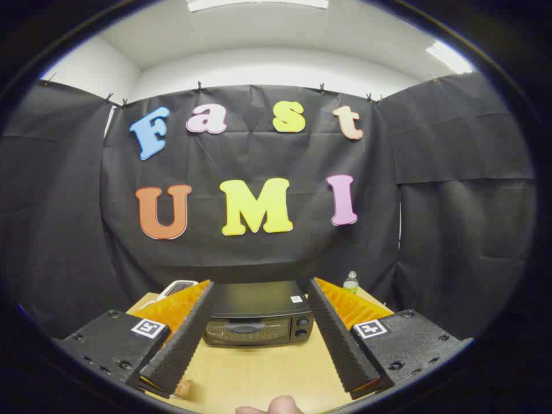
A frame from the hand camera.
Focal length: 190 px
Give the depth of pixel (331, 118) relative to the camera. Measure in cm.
106.2
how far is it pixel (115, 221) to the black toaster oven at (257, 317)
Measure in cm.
89.6
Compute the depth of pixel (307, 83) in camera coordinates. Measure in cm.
106.8
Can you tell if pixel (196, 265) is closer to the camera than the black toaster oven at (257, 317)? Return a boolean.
false
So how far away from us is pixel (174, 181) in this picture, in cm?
83.5
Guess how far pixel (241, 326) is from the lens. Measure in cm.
36.9
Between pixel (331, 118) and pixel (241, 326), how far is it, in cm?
132.2
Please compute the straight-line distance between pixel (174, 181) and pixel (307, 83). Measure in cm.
122.4
